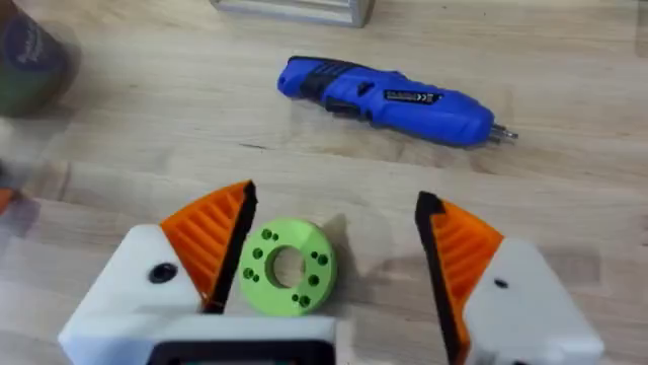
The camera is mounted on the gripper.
Input: What's the end-to-end length of the screwdriver, in millimeters?
Output: 220 millimetres
Input: How much is the width of the screwdriver, in millimeters?
Output: 47 millimetres
Input: Report the depth value at the green disc. Answer in millimeters.
Output: 344 millimetres
Input: Depth of the screwdriver from the viewer, in millimeters?
Output: 327 millimetres
